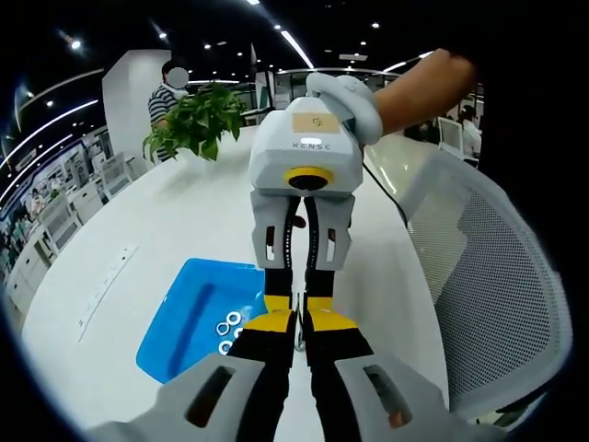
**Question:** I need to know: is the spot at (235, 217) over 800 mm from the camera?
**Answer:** no

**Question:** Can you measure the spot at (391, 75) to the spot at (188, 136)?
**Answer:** 6367 mm

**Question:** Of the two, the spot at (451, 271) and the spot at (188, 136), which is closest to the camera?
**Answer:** the spot at (451, 271)

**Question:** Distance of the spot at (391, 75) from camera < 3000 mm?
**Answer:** no

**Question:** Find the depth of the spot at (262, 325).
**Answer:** 86 mm

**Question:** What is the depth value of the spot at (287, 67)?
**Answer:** 4443 mm

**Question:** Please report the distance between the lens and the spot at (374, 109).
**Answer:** 96 mm

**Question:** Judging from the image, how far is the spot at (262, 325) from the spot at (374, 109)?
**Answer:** 135 mm

